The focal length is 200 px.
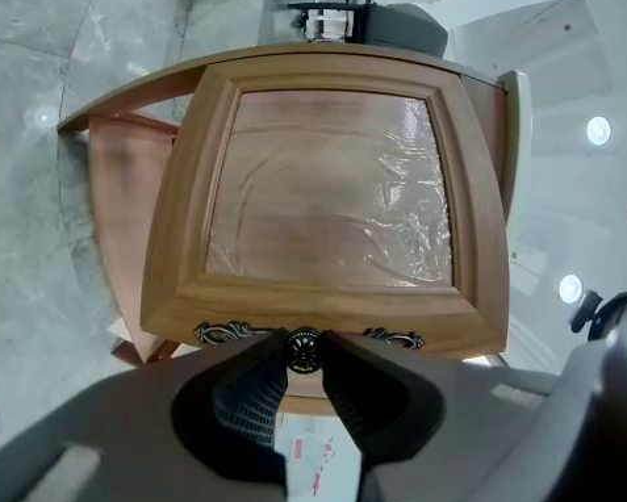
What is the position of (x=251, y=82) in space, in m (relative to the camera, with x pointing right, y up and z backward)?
(-0.054, 0.151, -0.135)

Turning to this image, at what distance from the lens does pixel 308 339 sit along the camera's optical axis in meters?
0.100

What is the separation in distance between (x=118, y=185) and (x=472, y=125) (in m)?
0.525

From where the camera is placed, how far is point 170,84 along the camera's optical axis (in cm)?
15.3

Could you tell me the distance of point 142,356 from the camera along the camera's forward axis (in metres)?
0.331

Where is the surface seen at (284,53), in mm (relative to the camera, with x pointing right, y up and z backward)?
(-25, 191, -137)

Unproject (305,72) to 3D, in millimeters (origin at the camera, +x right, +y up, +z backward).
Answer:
(-5, 160, -138)

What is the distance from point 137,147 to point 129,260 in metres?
0.236

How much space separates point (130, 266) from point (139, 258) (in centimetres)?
2.8

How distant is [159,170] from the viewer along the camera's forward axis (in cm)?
35.0

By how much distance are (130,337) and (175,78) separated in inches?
20.03

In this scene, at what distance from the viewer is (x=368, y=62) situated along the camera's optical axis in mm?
138

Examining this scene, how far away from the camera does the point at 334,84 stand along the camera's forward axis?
139 millimetres

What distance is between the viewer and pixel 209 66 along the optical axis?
13.5 cm

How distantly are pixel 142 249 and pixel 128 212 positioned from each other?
0.301ft

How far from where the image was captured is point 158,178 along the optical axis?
35.2cm

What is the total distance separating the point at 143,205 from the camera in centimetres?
32.9
